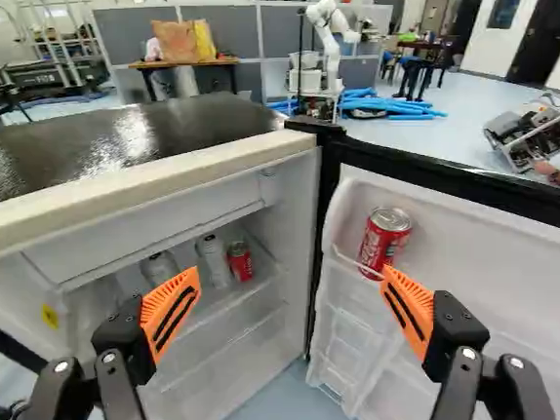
* **straight-line distance the spot at (76,63) to the door near (486,272):** 592.9 cm
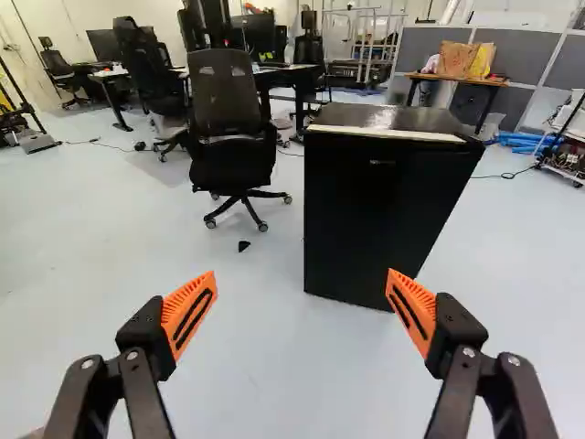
* **straight-line distance the spot at (460,104) to the pale floor near (109,237):** 392.9 cm
